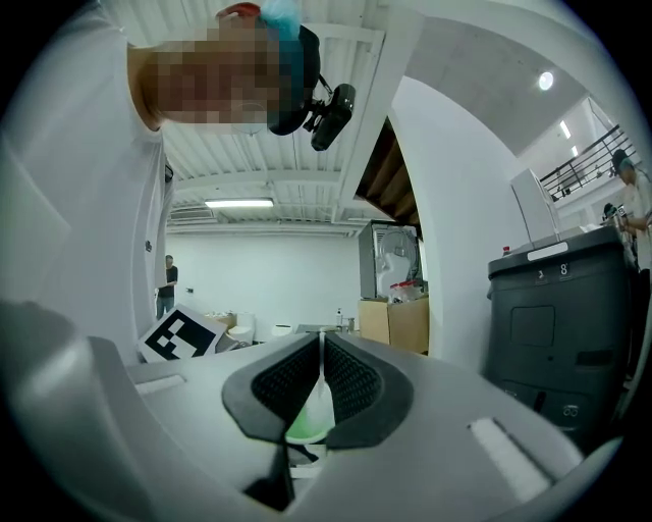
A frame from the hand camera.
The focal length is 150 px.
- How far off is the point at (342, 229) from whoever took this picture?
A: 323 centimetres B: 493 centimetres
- A
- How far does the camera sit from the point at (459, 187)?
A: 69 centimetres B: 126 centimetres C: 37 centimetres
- A
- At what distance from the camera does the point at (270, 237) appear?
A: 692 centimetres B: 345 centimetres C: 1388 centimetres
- B
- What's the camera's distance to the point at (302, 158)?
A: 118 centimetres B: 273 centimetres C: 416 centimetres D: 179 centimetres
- D
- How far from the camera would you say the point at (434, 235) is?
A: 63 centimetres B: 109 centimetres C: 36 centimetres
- A
